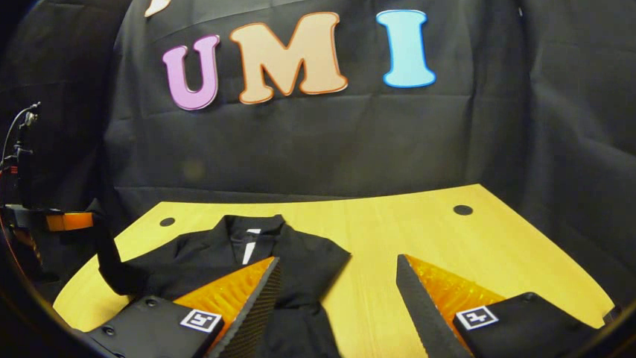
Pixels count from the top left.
**Give the pixel coordinates of a black jacket. It may not be in the frame, in which case answer "skip".**
<295, 283>

**The table near <518, 253> from the surface at <363, 0>, distance? Report lengths in millimeters. It may not be in the frame, in which case answer "skip".**
Roughly 882 mm in a straight line.

**What's the z-distance of the surface at <201, 40> from the camera? Report lengths in millimeters.**
699 mm from the camera.

**How far would I have to move to get from the surface at <282, 139> to the surface at <328, 11> in a straight line? Report lengths in millimeters.**
Roughly 508 mm in a straight line.

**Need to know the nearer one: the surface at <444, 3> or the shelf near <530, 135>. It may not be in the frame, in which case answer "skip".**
skip

